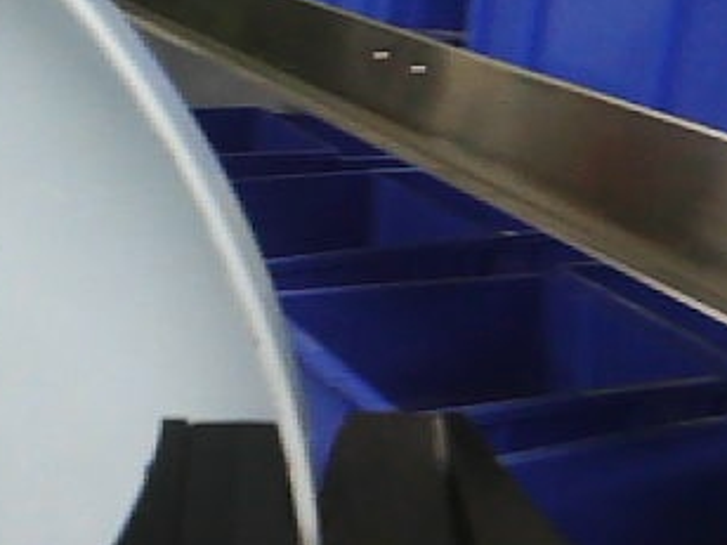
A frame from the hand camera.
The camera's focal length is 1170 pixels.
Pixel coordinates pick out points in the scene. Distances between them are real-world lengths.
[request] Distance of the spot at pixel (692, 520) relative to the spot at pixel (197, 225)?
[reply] about 1.434 meters
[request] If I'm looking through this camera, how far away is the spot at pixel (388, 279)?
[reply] about 1.865 meters
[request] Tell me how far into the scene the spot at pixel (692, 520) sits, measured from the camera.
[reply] about 1.470 meters
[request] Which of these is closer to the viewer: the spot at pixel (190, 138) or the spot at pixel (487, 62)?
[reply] the spot at pixel (190, 138)
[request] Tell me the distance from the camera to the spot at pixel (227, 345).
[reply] about 0.132 meters
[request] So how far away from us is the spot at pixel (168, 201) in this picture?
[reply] about 0.130 meters
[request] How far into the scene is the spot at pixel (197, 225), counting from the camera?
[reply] about 0.129 meters
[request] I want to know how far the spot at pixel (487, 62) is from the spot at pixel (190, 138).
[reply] about 0.721 meters
